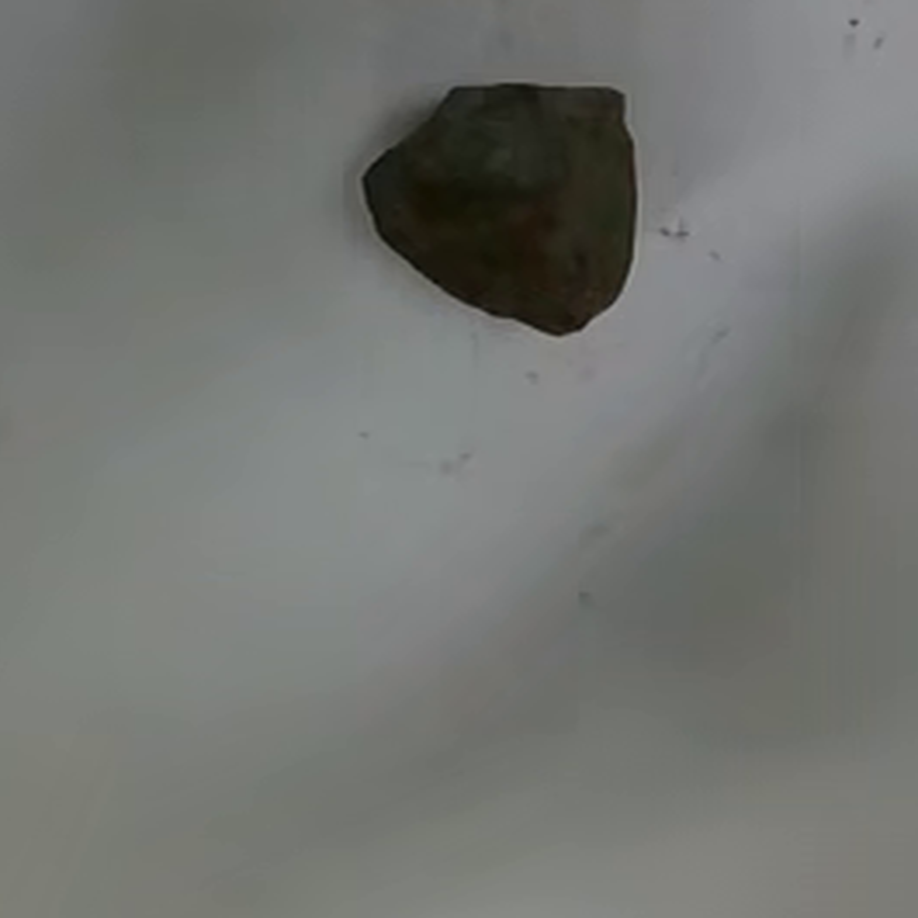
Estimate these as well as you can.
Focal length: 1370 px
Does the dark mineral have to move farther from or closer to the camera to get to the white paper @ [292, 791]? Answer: Farther.
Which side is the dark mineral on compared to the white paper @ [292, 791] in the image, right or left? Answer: Right.
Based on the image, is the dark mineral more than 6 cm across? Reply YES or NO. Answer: NO.
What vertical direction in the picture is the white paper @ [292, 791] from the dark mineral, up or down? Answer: Down.
